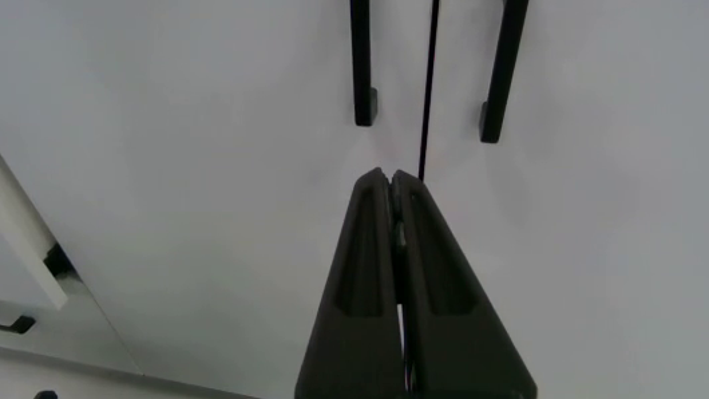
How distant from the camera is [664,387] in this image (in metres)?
0.394

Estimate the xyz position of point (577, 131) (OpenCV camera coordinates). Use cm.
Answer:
(12.7, -3.9, 24.5)

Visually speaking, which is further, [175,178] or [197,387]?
[197,387]

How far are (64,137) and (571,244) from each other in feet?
1.285

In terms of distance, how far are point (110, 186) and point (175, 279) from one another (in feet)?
0.405

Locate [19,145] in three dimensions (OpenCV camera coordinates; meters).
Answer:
(-0.281, -0.046, 0.364)

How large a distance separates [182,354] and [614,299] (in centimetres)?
50.7

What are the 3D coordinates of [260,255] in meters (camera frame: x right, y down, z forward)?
(-0.084, 0.049, 0.390)

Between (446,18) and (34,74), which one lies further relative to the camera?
(34,74)

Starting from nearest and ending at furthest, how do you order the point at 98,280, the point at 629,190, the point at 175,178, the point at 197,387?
the point at 629,190
the point at 175,178
the point at 98,280
the point at 197,387

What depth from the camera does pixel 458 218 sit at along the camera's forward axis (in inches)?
12.16

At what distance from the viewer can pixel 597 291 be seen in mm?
325

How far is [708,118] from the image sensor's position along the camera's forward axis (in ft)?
0.740

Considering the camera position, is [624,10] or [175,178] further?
[175,178]

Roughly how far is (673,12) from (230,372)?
589 millimetres

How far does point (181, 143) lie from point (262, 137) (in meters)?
0.068

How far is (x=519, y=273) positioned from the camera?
0.331m

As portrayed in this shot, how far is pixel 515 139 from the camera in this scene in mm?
258

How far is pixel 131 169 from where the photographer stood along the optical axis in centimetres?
35.2

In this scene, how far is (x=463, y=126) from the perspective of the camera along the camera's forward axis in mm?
261

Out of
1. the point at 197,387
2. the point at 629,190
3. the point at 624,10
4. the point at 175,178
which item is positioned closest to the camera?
the point at 624,10

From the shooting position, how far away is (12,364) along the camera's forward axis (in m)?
0.773

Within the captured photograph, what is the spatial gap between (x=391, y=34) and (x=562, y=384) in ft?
1.249
